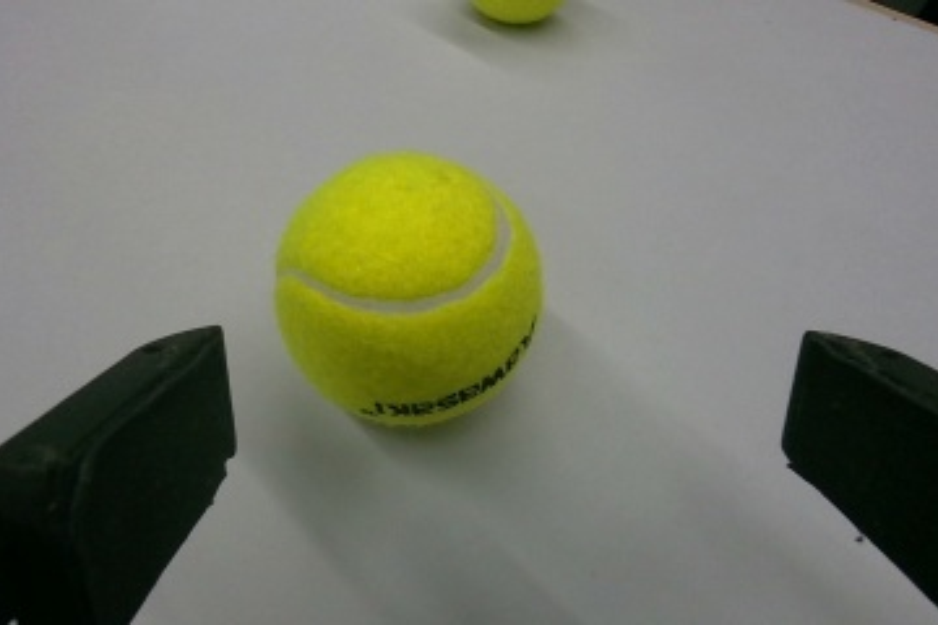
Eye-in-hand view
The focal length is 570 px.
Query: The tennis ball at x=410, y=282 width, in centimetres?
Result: roughly 5.9 centimetres
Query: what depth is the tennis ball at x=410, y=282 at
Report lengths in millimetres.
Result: 111 millimetres, roughly.
